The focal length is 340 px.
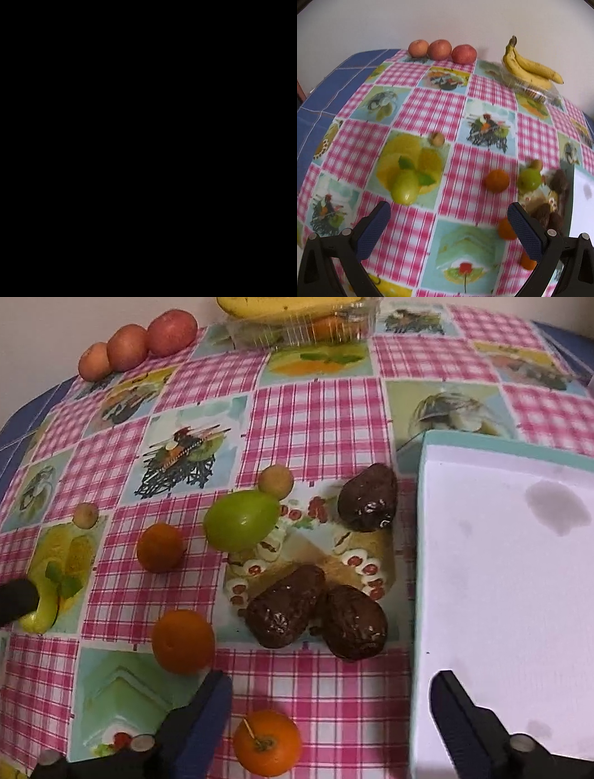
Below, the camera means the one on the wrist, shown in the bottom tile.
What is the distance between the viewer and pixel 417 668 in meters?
0.142

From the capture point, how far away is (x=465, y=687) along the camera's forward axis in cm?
15.5

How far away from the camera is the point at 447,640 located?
0.170 metres

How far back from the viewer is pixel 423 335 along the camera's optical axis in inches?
13.66

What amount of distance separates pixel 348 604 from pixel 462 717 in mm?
98

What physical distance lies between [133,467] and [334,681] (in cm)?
27.0

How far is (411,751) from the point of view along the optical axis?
0.400 ft

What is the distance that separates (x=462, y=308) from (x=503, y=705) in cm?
50.6

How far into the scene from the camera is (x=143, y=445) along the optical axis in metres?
0.318

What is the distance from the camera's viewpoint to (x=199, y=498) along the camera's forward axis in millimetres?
261

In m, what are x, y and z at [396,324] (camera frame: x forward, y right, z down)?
(0.369, 0.119, -0.283)

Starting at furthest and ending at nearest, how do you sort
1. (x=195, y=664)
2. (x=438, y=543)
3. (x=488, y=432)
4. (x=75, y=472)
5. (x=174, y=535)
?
(x=75, y=472)
(x=488, y=432)
(x=174, y=535)
(x=438, y=543)
(x=195, y=664)

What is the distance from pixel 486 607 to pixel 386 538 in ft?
0.251

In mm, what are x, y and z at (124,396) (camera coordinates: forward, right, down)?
(384, -228, -194)

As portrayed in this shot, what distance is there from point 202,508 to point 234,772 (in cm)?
18.6

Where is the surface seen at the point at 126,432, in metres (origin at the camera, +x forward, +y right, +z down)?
(0.338, -0.192, -0.124)

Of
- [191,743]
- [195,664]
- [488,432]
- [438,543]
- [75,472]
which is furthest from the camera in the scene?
[75,472]

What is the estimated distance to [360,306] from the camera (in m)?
0.305

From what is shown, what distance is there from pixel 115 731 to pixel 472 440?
31.9 cm

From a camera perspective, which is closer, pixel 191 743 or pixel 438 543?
pixel 191 743

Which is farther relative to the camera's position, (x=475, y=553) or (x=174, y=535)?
(x=174, y=535)

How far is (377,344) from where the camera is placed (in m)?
0.336

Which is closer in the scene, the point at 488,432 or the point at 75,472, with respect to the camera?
the point at 488,432
